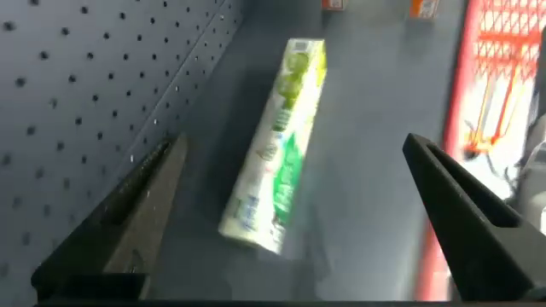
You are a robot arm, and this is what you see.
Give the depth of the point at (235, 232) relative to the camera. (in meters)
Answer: ~0.224 m
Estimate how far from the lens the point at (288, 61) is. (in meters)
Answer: ~0.296 m
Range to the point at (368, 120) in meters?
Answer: ~0.296 m
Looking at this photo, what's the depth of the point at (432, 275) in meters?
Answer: ~0.228 m
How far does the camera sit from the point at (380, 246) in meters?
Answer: ~0.240 m
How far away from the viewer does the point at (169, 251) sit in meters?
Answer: ~0.275 m
